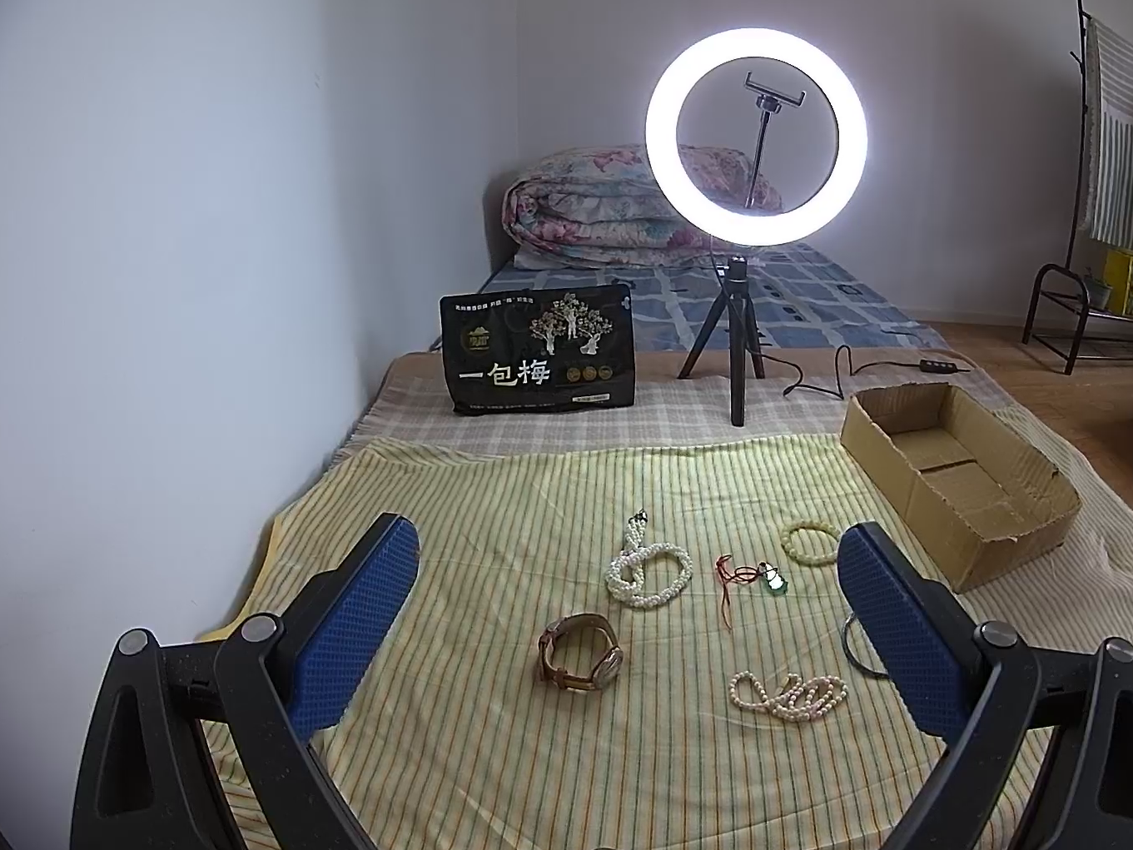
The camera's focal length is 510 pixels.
Q: Which way across the photo must the green pendant be dragged so that it reaches the watch? Answer right or left.
A: left
Q: To get the green pendant over to the black bag at (538, 358), would it have to move closer to the camera or farther from the camera?
A: farther
Q: Quick one: the black bag at (538, 358) wider than 30 centimeters?
A: nope
Q: From the camera's view, compared with the green pendant, is the cardboard box at (958, 484) right or left?
A: right
